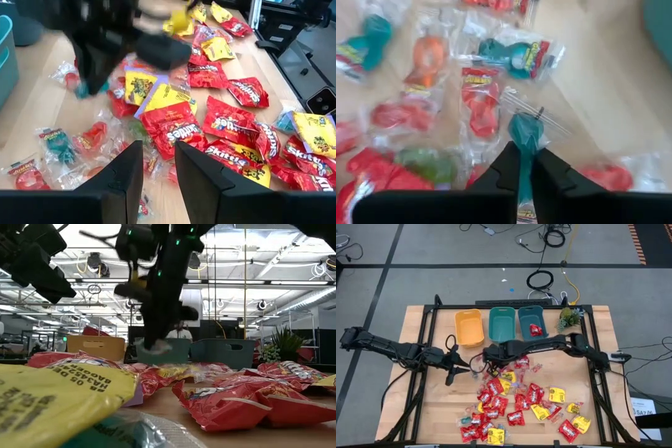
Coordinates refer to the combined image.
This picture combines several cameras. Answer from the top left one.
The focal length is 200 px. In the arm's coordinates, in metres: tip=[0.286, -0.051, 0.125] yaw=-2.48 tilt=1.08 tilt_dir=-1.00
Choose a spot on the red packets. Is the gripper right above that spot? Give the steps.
Red packets: pixel (235, 124)
Going straight down, the gripper lands at: (132, 216)
Error right in the image ~ 0.145 m
Error up in the image ~ 0.125 m
Image right, in the arm's axes = (cos(yaw), sin(yaw)) = (cos(-2.48), sin(-2.48)) = (-0.789, -0.614)
Image up, in the arm's axes = (-sin(yaw), cos(yaw)) = (0.614, -0.789)
Move = error right * image right + error up * image up = 0.145 * (-0.789, -0.614) + 0.125 * (0.614, -0.789) = (-0.038, -0.188) m
Target = tip + move = (0.286, -0.051) + (-0.038, -0.188) = (0.248, -0.239) m
Distance to move = sqrt((-0.038)**2 + (-0.188)**2) = 0.192 m
Lined up (within 0.02 m)? 0.192 >= 0.02, so no
